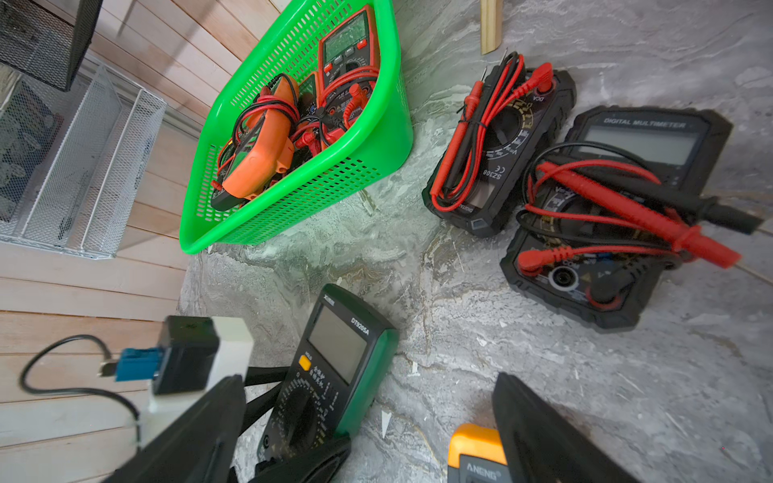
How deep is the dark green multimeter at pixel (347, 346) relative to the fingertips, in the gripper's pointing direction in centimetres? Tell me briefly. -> It's 9.3 centimeters.
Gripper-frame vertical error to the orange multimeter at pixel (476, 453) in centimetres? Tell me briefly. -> 8.9 centimeters down relative to the gripper axis.
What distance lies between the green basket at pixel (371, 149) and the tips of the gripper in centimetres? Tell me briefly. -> The gap is 19.6 centimeters.
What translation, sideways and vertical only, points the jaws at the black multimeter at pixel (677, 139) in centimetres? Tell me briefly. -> Just 15.9 centimeters to the right and 6.8 centimeters up.
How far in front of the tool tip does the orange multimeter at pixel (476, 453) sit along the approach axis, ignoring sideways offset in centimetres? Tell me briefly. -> The orange multimeter at pixel (476, 453): 2.7 centimeters.
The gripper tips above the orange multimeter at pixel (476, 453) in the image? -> Yes.
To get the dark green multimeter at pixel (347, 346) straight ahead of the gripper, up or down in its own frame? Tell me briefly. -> You'd move down.
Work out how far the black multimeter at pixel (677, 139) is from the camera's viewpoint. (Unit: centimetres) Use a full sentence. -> The camera is 14.1 centimeters from the black multimeter at pixel (677, 139).
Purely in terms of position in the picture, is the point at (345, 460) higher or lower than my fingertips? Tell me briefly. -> The point at (345, 460) is lower in the picture.
